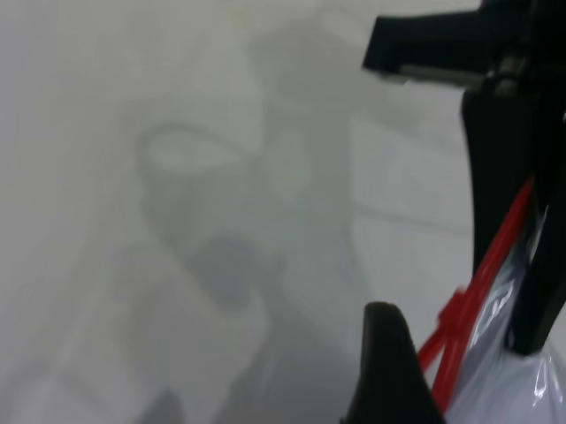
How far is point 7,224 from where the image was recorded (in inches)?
9.85

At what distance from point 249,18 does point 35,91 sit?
149mm

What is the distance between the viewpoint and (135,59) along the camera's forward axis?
0.315m

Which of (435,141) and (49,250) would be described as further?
(435,141)

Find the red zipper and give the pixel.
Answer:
(482,282)

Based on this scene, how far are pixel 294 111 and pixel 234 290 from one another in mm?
129

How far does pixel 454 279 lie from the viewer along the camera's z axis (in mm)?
339

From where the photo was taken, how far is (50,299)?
0.247m

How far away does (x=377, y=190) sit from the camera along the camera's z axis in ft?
1.135

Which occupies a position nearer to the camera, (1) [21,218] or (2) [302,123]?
(1) [21,218]

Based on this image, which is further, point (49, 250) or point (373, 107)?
point (373, 107)

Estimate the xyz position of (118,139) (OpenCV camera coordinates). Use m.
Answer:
(-0.091, -0.042, 0.291)

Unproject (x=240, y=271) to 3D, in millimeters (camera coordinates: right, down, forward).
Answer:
(-26, 28, 286)

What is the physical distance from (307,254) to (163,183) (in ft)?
0.291

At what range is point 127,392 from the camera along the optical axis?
24.0cm

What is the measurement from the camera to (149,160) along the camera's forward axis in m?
0.293

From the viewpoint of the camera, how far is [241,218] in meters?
0.300

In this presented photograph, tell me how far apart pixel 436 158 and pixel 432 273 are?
0.285 ft
